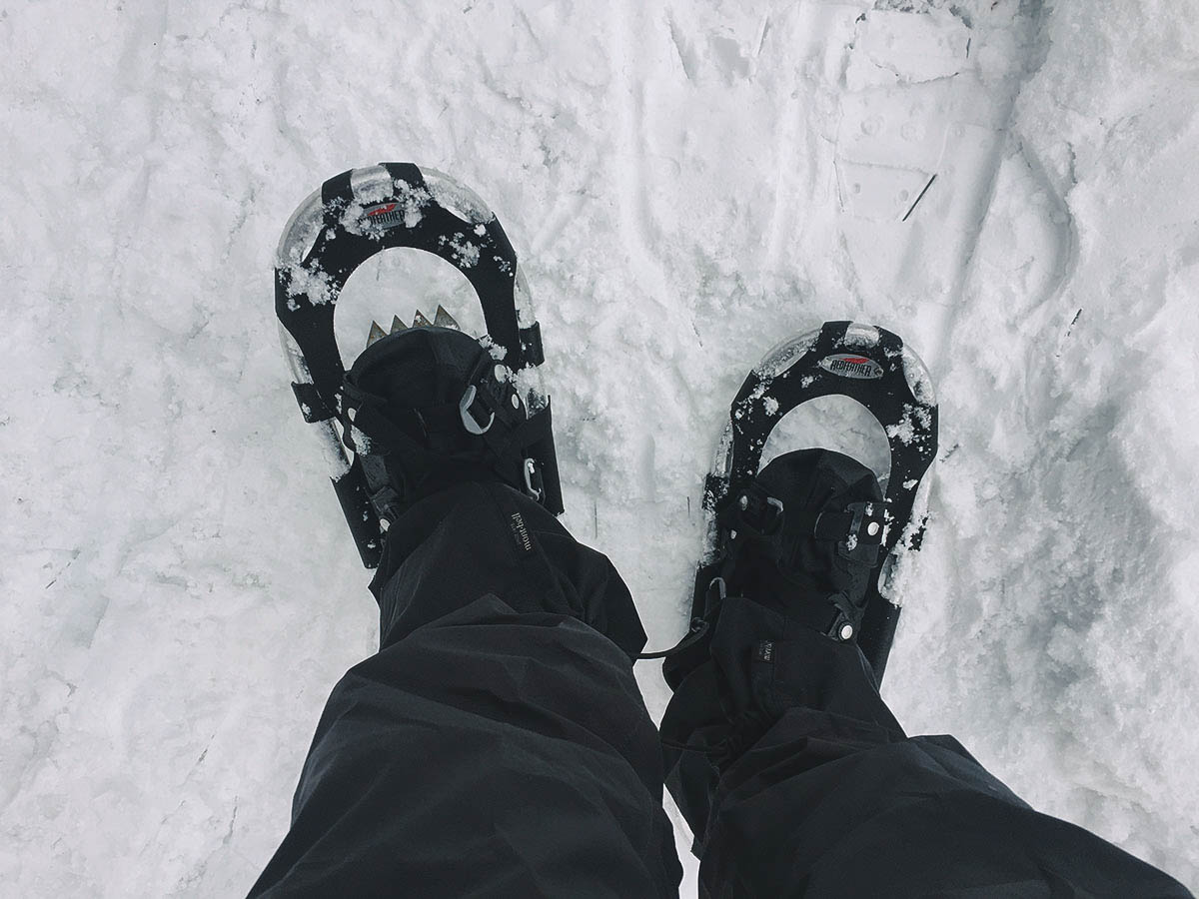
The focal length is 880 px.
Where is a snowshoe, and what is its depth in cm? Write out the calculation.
Location: (419, 365)
Edge pixels: (361, 170), (448, 475)
Apparent size = √((448 - 361)² + (475 - 170)²) = 317 px
Physical size ≈ 26.2 cm
Distance = focal length · physical size / apparent size = 880 · 26.2 / 317 = 72.7 cm
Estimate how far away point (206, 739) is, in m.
0.774
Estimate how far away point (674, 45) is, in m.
0.745
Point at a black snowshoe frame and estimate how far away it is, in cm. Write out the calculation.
Location: (354, 241)
Edge pixels: (376, 564), (383, 166)
Apparent size = √((383 - 376)² + (564 - 166)²) = 398 px
Physical size ≈ 32.7 cm
Distance = focal length · physical size / apparent size = 880 · 32.7 / 398 = 72.3 cm
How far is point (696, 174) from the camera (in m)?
0.748
